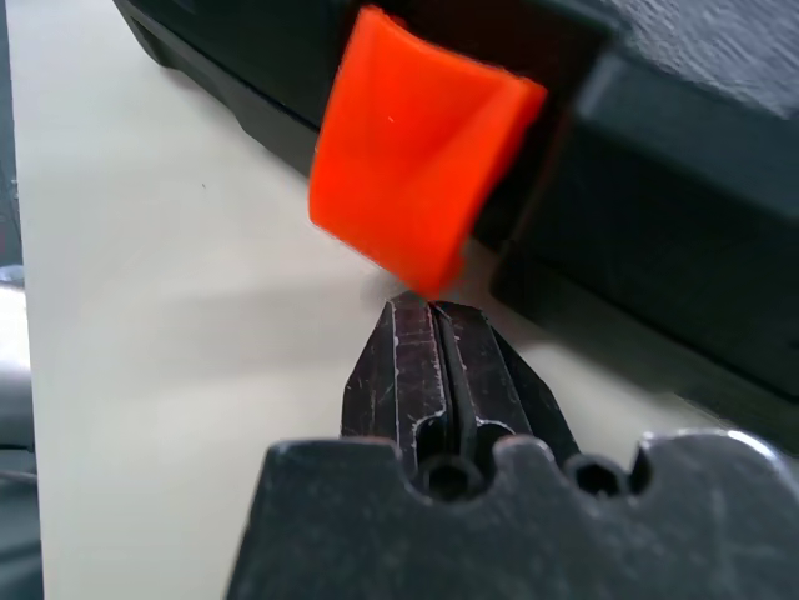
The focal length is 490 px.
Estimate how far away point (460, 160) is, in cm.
7.1
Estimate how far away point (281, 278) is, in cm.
11.8
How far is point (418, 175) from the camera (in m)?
0.076
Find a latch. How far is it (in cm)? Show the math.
Position in the image: (418, 174)
Edges: (325, 111), (489, 193)
Apparent span = √((489 - 325)² + (193 - 111)²) = 183 px
True span ≈ 2.9 cm
Distance = focal length × true span / apparent span = 490 × 2.9 / 183 = 7.8 cm
